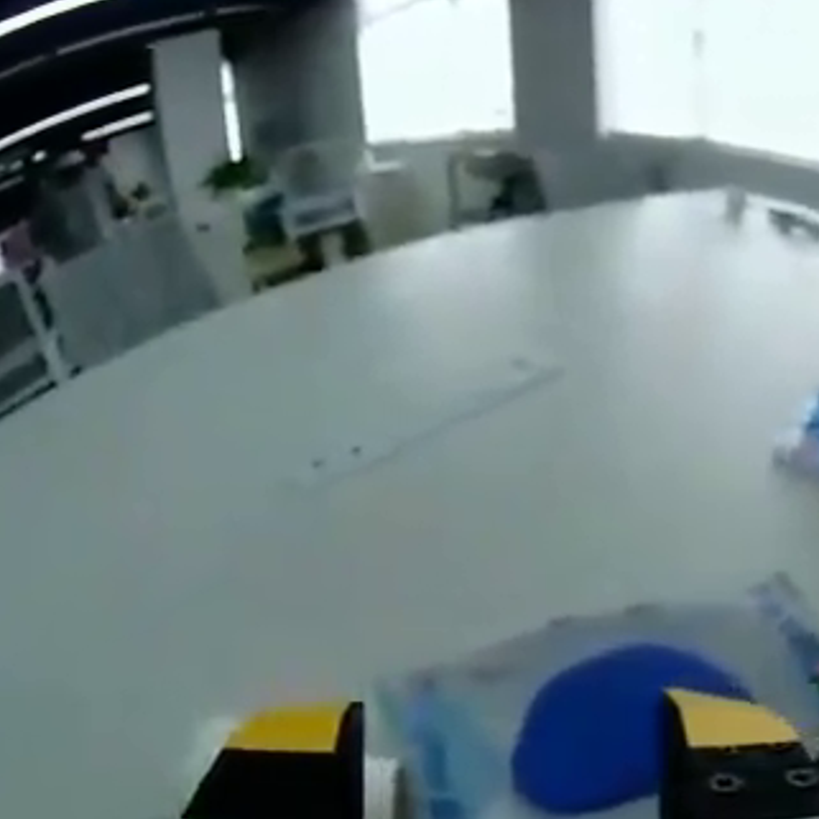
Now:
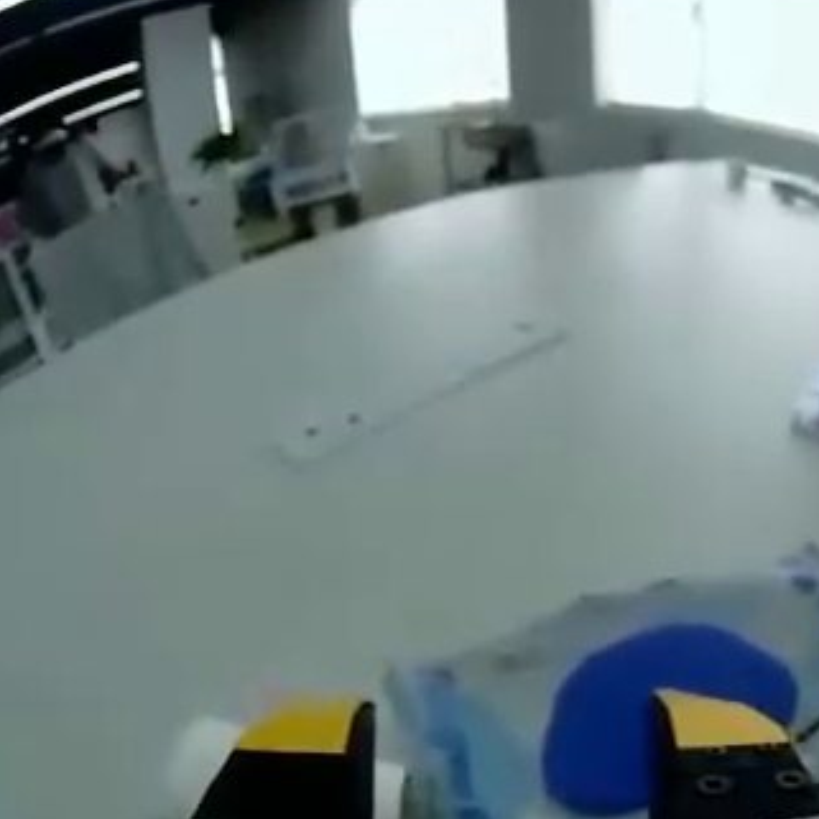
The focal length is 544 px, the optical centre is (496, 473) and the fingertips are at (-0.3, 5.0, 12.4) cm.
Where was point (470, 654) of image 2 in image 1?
[452, 665]
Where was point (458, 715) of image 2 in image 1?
[438, 719]
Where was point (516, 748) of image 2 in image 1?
[490, 750]
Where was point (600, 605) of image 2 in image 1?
[577, 627]
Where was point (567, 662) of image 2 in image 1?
[541, 675]
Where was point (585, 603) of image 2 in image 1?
[563, 624]
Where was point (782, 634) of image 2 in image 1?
[743, 655]
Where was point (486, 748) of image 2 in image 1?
[462, 749]
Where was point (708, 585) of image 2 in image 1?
[680, 610]
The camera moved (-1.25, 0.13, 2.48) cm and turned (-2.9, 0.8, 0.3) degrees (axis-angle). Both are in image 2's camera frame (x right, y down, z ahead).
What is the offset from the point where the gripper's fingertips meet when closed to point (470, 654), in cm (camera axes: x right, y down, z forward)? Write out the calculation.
Same point in image 1: (452, 665)
Lens distortion: small
Corrected for the turn = (452, 665) rotated by (2.9, -0.8, -0.3) degrees = (446, 635)
Shift in x = 446 - 470 = -24 px
Pixels from centre = 446 - 496 = -50 px
Depth = (focal length · move right - pixels from centre · move ahead) / shift = (544 · (-1.25) - (-50) · 2.48) / (-24) = (-680 - (-124)) / (-24) = -556 / (-24) = 23.2 cm
Right of the camera ≈ -1.1 cm
Down from the camera ≈ 8.0 cm
Offset = (right, down, depth) - fingertips = (-1.1, 8.0, 23.2) - (-0.3, 5.0, 12.4) = (-0.8, 3.0, 10.8) cm
Between the fingers? no
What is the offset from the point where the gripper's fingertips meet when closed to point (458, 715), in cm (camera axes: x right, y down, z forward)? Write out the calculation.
Same point in image 1: (438, 719)
Lens distortion: too large to triangulate
Depth ≈ 20.7 cm
Right of the camera ≈ -1.6 cm
Down from the camera ≈ 9.9 cm
Offset = (right, down, depth) - fingertips = (-1.6, 9.9, 20.7) - (-0.3, 5.0, 12.4) = (-1.3, 4.9, 8.3) cm
Between the fingers? no
